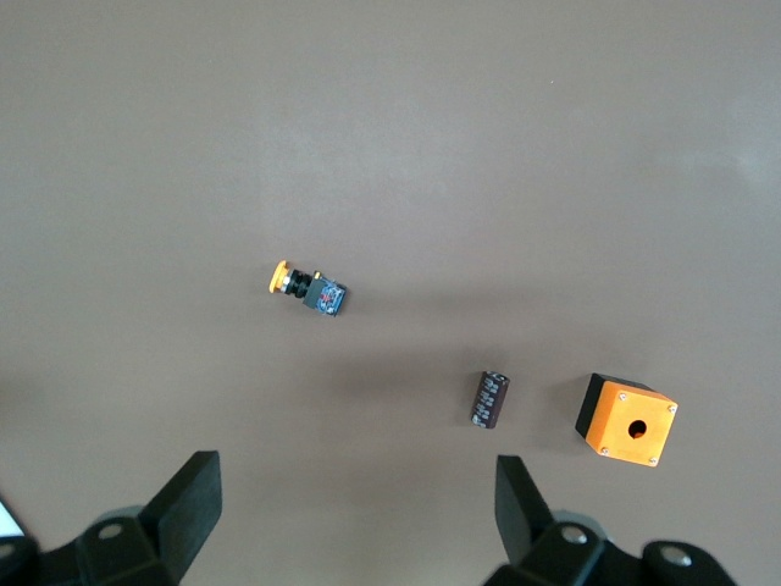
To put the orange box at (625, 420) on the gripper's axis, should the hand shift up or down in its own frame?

down

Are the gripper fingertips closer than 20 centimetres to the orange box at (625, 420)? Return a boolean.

false

